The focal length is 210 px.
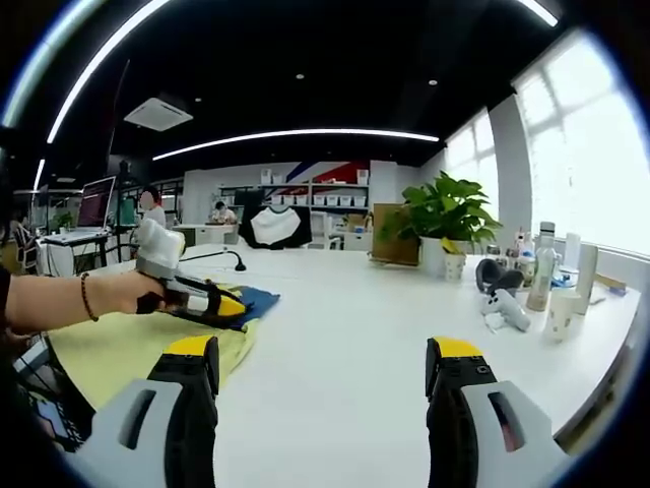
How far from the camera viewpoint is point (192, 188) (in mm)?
5208

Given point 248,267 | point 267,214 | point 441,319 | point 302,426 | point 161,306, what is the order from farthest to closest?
1. point 267,214
2. point 248,267
3. point 441,319
4. point 161,306
5. point 302,426

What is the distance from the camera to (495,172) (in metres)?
2.014

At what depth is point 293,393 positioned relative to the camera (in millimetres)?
175

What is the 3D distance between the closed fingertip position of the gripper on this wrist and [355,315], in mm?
262

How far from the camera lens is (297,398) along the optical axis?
0.170 metres

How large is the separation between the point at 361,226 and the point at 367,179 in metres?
2.404

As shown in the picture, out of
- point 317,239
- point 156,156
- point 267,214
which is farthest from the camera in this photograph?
point 156,156

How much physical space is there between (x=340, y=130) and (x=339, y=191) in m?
1.756

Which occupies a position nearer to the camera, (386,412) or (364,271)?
(386,412)

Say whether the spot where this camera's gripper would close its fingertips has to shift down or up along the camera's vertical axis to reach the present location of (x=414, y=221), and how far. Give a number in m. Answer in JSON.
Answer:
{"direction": "up", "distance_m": 0.133}

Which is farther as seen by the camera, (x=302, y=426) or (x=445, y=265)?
(x=445, y=265)

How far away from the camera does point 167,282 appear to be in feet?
0.776

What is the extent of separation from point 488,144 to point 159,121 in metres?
4.953

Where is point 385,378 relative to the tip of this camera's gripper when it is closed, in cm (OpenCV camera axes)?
(5.9, 9.6, 7.0)

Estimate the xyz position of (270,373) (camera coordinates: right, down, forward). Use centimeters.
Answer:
(-5.8, 14.6, 20.5)

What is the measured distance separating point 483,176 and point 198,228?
15.123 feet

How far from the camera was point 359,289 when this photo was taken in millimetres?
524

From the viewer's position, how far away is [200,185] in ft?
17.108

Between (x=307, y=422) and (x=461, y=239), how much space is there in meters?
0.671

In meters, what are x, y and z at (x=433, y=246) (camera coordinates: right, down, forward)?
(0.365, 0.010, 0.639)

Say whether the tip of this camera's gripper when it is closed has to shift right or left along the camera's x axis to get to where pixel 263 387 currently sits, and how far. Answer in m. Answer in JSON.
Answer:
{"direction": "left", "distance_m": 0.072}

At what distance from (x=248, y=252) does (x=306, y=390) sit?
0.901 m

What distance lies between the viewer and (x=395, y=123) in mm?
3290

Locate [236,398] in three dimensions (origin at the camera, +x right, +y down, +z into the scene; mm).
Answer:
(-84, 151, 157)

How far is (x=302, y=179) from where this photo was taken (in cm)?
520.4

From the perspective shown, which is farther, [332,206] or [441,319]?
[332,206]
